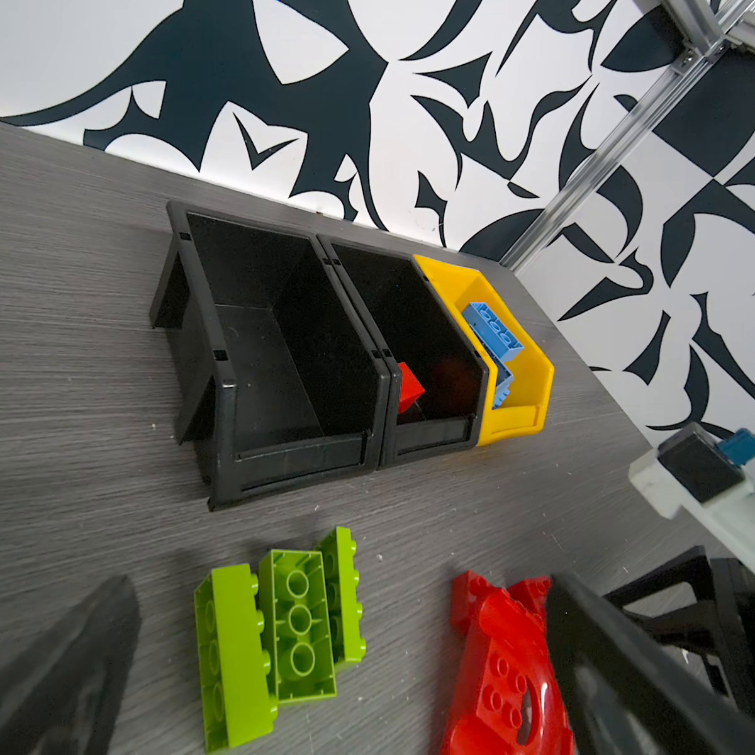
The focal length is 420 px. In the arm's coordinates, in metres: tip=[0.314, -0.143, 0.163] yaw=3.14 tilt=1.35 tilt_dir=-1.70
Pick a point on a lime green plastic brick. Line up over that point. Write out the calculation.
Lime green plastic brick: pixel (294, 611)
Where the gripper would land: (169, 734)
Error right in the picture: about 0.047 m
Error up in the picture: about 0.047 m
Picture right, in the arm's axes = (cos(yaw), sin(yaw)) = (cos(3.14), sin(3.14)) = (-1.000, 0.002)
Picture up, in the arm's axes = (-sin(yaw), cos(yaw)) = (-0.002, -1.000)
Move = error right * picture right + error up * picture up = 0.047 * (-1.000, 0.002) + 0.047 * (-0.002, -1.000) = (-0.047, -0.047) m
New position = tip + move = (0.314, -0.143) + (-0.047, -0.047) = (0.267, -0.190) m
Length of the move = sqrt((-0.047)^2 + (-0.047)^2) = 0.066 m
Already lined up (within 0.02 m)? 0.066 >= 0.02, so no
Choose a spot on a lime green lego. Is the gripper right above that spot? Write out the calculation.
Lime green lego: pixel (336, 548)
Where the gripper would land: (169, 734)
Error right in the picture: about 0.068 m
Error up in the picture: about 0.080 m
Picture right, in the arm's axes = (cos(yaw), sin(yaw)) = (cos(3.14), sin(3.14)) = (-1.000, 0.002)
Picture up, in the arm's axes = (-sin(yaw), cos(yaw)) = (-0.002, -1.000)
Move = error right * picture right + error up * picture up = 0.068 * (-1.000, 0.002) + 0.080 * (-0.002, -1.000) = (-0.068, -0.080) m
New position = tip + move = (0.314, -0.143) + (-0.068, -0.080) = (0.246, -0.223) m
Length of the move = sqrt((-0.068)^2 + (-0.080)^2) = 0.105 m
Lined up (within 0.02 m)? 0.105 >= 0.02, so no
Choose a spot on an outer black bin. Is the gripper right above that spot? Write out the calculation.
Outer black bin: pixel (281, 373)
Where the gripper would land: (169, 734)
Error right in the picture: about 0.028 m
Error up in the picture: about 0.218 m
Picture right, in the arm's axes = (cos(yaw), sin(yaw)) = (cos(3.14), sin(3.14)) = (-1.000, 0.002)
Picture up, in the arm's axes = (-sin(yaw), cos(yaw)) = (-0.002, -1.000)
Move = error right * picture right + error up * picture up = 0.028 * (-1.000, 0.002) + 0.218 * (-0.002, -1.000) = (-0.028, -0.218) m
New position = tip + move = (0.314, -0.143) + (-0.028, -0.218) = (0.286, -0.361) m
Length of the move = sqrt((-0.028)^2 + (-0.218)^2) = 0.220 m
Lined up (within 0.02 m)? 0.220 >= 0.02, so no
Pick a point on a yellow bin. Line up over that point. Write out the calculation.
Yellow bin: pixel (462, 287)
Where the gripper would land: (169, 734)
Error right in the picture: about 0.212 m
Error up in the picture: about 0.389 m
Picture right, in the arm's axes = (cos(yaw), sin(yaw)) = (cos(3.14), sin(3.14)) = (-1.000, 0.002)
Picture up, in the arm's axes = (-sin(yaw), cos(yaw)) = (-0.002, -1.000)
Move = error right * picture right + error up * picture up = 0.212 * (-1.000, 0.002) + 0.389 * (-0.002, -1.000) = (-0.213, -0.389) m
New position = tip + move = (0.314, -0.143) + (-0.213, -0.389) = (0.101, -0.532) m
Length of the move = sqrt((-0.213)^2 + (-0.389)^2) = 0.443 m
Already lined up (within 0.02 m)? 0.443 >= 0.02, so no
